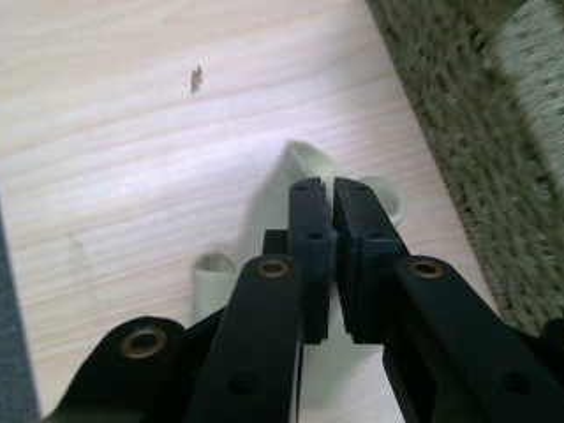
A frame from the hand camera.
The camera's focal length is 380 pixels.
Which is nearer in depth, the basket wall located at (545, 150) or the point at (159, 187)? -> The basket wall located at (545, 150).
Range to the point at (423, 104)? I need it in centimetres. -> 19.7 centimetres.
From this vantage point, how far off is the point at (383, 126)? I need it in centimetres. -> 20.8 centimetres.
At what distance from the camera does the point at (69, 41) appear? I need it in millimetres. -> 215 millimetres.
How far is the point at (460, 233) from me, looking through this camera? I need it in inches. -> 7.7 inches.
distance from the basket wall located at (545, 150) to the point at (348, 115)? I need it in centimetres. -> 10.2 centimetres.
